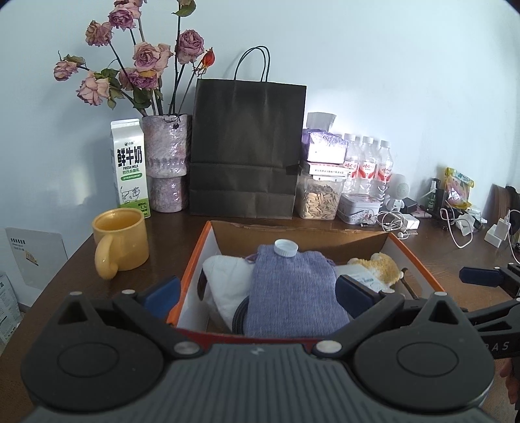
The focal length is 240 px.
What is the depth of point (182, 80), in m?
0.532
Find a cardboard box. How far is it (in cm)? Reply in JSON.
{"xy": [226, 238], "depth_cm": 40.3}
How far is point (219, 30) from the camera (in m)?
0.501
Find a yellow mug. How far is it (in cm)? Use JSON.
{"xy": [125, 256], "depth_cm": 34.2}
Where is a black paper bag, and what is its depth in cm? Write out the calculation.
Position in the image: (246, 135)
Edge pixels: (192, 127), (301, 136)
Apparent span = √((301 − 192)² + (136 − 127)²) = 109 px
True span ≈ 24.7 cm
Distance from the camera = focal length × true span ÷ apparent span = 240 × 24.7 ÷ 109 = 54.4 cm
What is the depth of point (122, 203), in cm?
48.8
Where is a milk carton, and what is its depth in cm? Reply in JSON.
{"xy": [127, 132], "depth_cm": 45.1}
